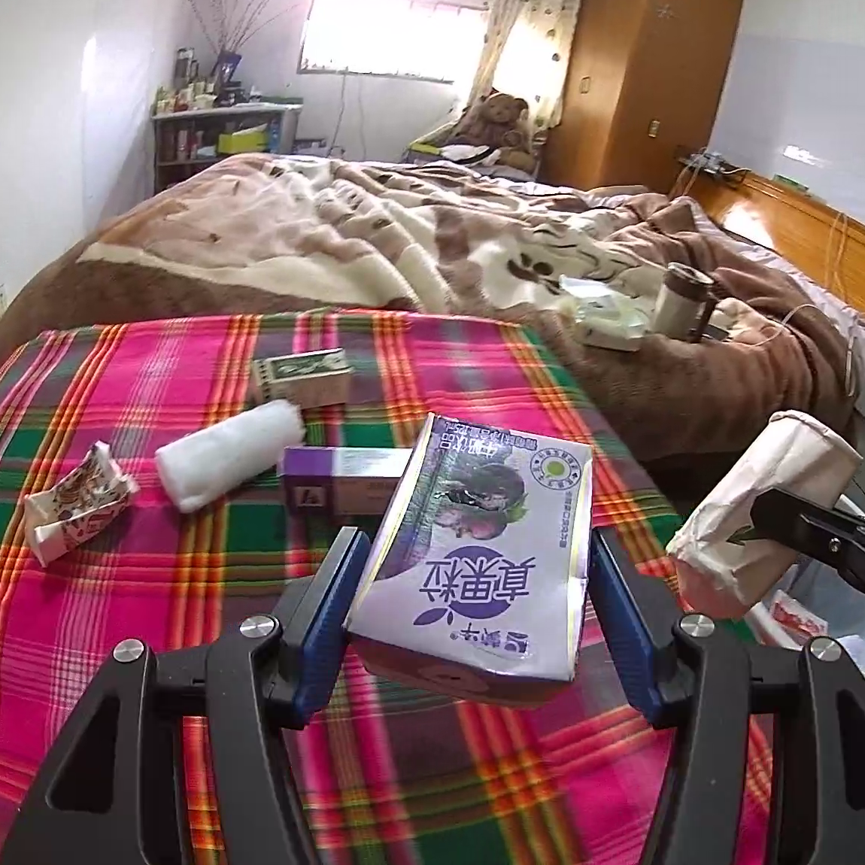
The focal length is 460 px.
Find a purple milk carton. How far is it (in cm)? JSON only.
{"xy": [485, 550], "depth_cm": 10.3}
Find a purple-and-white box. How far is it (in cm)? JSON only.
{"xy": [342, 483], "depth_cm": 24.1}
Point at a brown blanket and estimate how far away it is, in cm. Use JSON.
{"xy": [410, 242], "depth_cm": 74.2}
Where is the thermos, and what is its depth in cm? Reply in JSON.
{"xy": [684, 302], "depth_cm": 72.0}
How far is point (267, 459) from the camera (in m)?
0.265
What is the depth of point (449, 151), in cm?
207.8
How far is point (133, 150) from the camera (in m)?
1.370
